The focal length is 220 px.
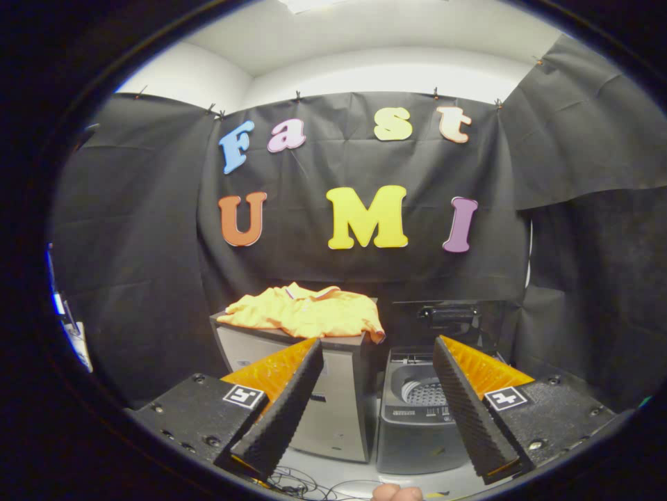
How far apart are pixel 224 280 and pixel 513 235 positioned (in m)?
1.553

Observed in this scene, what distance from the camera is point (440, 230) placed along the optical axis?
0.915 m

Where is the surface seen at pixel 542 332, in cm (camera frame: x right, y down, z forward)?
(85.4, 41.6, 56.6)

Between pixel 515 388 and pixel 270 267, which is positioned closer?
pixel 515 388

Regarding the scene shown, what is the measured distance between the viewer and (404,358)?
60.4 centimetres

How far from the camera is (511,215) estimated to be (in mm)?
772

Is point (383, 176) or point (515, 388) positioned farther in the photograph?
point (383, 176)

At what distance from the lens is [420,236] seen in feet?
3.091

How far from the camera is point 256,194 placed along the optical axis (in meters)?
1.112

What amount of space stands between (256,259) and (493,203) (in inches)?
48.32

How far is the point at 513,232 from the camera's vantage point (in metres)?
0.770

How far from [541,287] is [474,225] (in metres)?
0.469

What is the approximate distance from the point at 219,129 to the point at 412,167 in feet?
4.239

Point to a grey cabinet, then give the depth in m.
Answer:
(343, 411), 0.427 m

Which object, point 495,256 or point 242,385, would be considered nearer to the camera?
point 242,385

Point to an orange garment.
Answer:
(305, 313)

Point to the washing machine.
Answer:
(415, 431)

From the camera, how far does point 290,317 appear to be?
1.612 ft

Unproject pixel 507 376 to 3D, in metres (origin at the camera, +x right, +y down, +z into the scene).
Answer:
(0.080, 0.073, 0.067)

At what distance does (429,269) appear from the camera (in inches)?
37.16

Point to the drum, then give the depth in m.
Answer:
[423,392], 0.461 m
